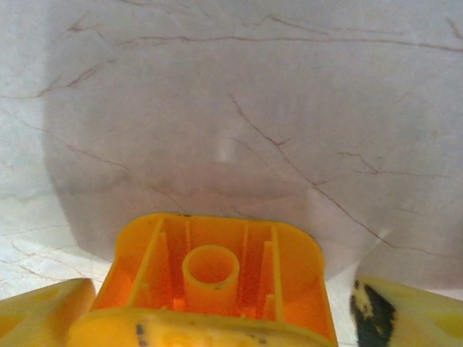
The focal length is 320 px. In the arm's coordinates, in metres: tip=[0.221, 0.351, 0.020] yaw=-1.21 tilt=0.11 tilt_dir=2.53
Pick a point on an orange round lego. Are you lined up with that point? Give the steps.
Orange round lego: at (213, 274)
Spot straight below the gripper: (222, 294)
Offset right in the image ≈ -0.002 m
Offset up in the image ≈ 0.014 m
Image right, in the arm's axes = (cos(yaw), sin(yaw)) = (cos(-1.21), sin(-1.21)) = (0.353, -0.936)
Image up, in the arm's axes = (-sin(yaw), cos(yaw)) = (0.936, 0.353)
Move = offset right * image right + offset up * image up = -0.002 * (0.353, -0.936) + 0.014 * (0.936, 0.353) = (0.012, 0.007) m
Goal = tip + move = (0.221, 0.351) + (0.012, 0.007) = (0.233, 0.358) m
Length of the move = sqrt(0.012^2 + 0.007^2) = 0.014 m
Lined up (within 0.02 m)? 0.014 < 0.02, so yes
